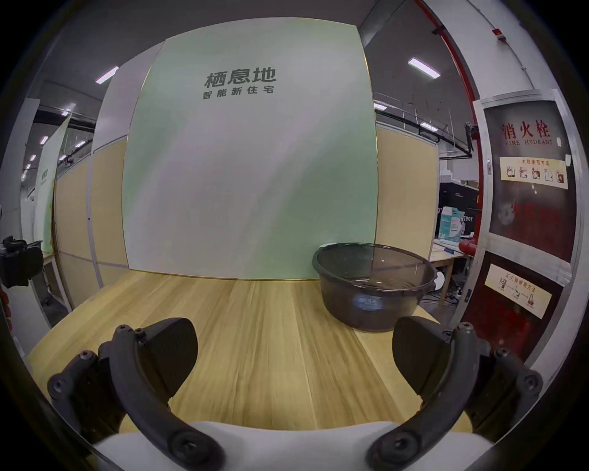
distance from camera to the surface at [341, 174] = 603mm.
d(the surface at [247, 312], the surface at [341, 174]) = 560mm.
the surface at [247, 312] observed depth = 454mm.
